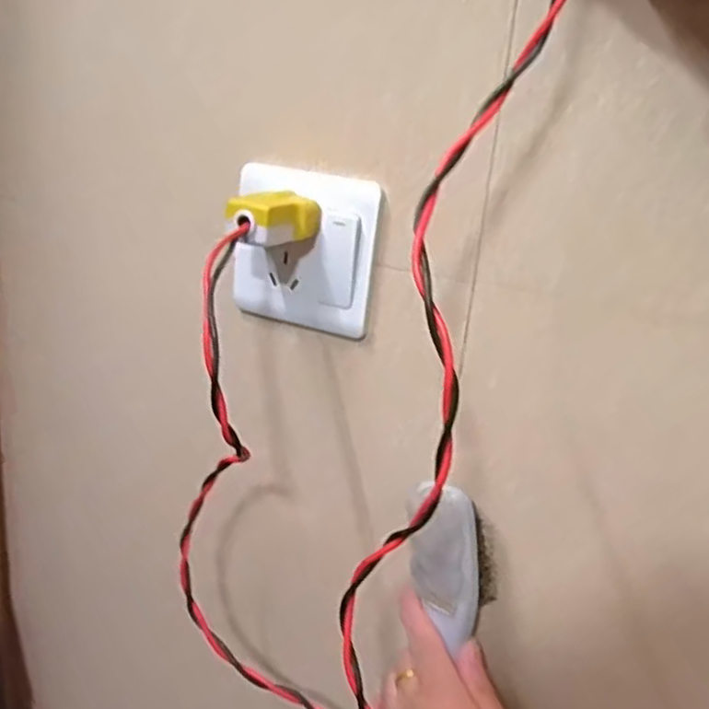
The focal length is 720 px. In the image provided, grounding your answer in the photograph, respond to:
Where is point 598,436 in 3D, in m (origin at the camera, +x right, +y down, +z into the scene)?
(0.125, 0.042, 0.369)

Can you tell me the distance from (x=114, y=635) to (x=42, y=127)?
0.409m

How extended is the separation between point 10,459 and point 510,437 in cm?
39.2

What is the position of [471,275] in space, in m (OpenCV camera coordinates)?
(0.061, -0.041, 0.374)

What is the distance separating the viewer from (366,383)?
416 mm

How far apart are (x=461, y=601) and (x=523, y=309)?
15.9 centimetres

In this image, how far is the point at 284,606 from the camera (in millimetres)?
492

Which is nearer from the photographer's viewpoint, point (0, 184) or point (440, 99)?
point (440, 99)

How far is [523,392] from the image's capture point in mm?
379

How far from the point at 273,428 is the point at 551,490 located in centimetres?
17.1

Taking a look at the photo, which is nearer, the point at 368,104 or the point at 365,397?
the point at 368,104

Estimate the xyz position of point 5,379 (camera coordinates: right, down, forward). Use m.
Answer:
(-0.260, 0.019, 0.539)

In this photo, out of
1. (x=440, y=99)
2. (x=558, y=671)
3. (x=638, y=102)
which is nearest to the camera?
(x=638, y=102)

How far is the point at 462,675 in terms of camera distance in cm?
38.5

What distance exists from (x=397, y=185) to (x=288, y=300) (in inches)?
3.59

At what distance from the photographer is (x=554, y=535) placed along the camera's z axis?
39.2cm

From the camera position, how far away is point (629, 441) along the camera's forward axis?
14.30 inches

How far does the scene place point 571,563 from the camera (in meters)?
0.393

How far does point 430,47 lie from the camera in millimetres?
354

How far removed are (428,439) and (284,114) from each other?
0.648ft

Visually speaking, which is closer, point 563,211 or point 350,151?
point 563,211

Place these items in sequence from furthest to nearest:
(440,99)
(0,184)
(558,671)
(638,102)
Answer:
(0,184) > (558,671) > (440,99) > (638,102)

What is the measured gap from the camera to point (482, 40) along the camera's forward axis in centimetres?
34.2
